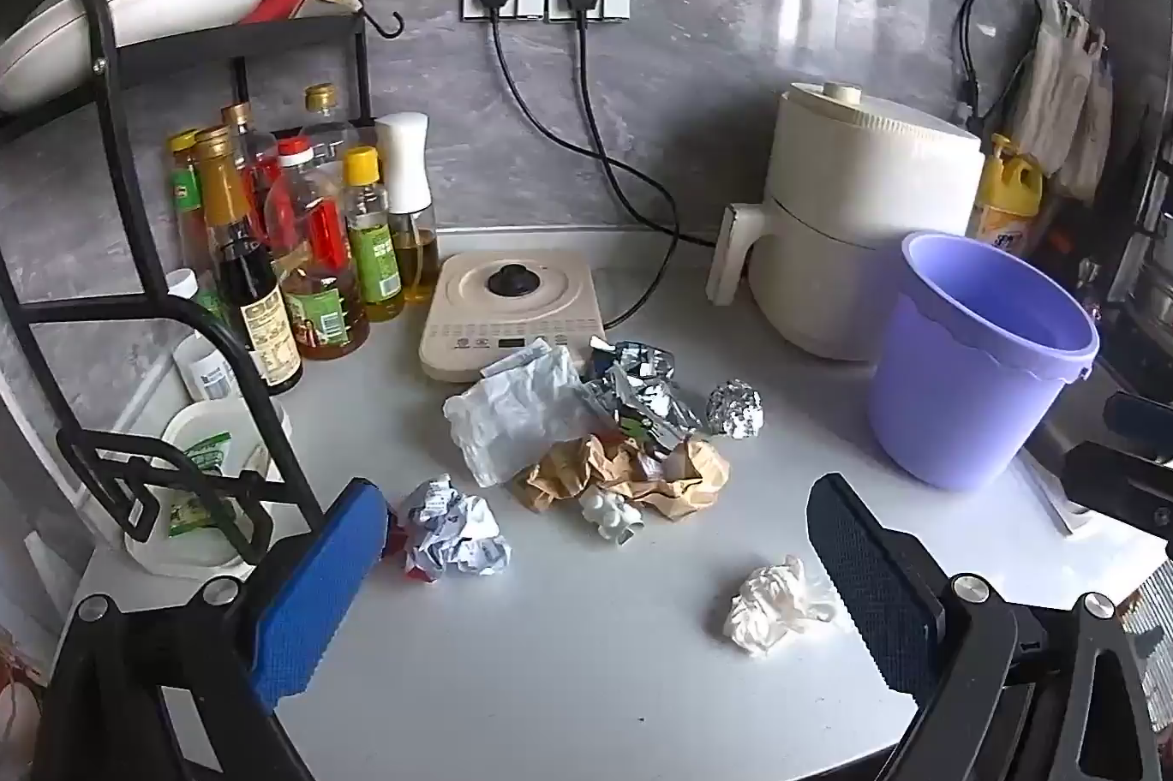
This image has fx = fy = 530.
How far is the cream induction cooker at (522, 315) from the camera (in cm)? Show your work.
Actual size: about 17.0 cm
Edges: (428, 317), (599, 314)
Size in pixels = sqrt((599 - 428)^2 + (317 - 314)^2) = 171 px
Distance from the camera = focal length * actual size / size in pixels = 530 * 17.0 / 171 = 52.7 cm
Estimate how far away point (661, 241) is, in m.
0.65
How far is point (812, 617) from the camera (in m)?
0.28
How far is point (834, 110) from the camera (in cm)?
39.9
